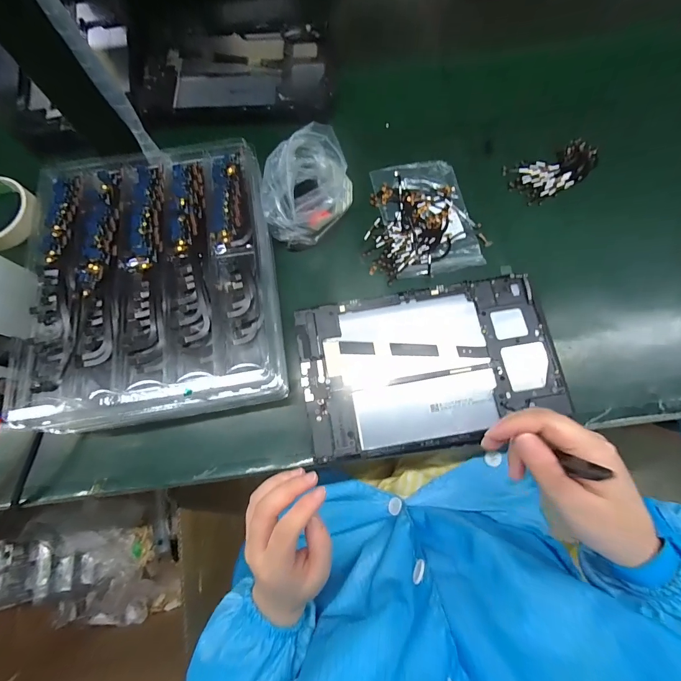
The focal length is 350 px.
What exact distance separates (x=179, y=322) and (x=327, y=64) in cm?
38.6

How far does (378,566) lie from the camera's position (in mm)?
340

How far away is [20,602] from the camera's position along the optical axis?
0.602m

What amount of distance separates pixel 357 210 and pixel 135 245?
23.9 cm

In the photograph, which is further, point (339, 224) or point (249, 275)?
point (339, 224)

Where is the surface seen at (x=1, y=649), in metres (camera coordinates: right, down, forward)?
(-0.559, 0.509, 0.576)

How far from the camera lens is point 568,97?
0.557 m

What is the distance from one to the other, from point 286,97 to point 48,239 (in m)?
0.316

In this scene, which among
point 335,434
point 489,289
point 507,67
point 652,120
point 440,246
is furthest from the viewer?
point 507,67

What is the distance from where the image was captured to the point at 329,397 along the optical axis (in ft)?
1.083

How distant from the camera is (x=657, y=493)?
950mm

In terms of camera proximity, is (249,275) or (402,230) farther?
(402,230)

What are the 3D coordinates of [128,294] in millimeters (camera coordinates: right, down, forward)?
(-195, -43, 321)

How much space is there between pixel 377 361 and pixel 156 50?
0.513 m

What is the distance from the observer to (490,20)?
880mm

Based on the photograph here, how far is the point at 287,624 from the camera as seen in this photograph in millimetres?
289

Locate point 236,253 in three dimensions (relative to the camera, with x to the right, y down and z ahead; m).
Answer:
(-0.101, -0.084, 0.339)

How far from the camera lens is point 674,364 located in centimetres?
35.0

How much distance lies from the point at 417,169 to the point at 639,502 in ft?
1.246

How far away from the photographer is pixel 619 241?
1.698 feet

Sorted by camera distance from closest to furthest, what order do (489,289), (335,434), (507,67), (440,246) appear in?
(335,434), (489,289), (440,246), (507,67)

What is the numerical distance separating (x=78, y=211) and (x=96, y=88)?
114mm

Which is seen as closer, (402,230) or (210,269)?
(210,269)
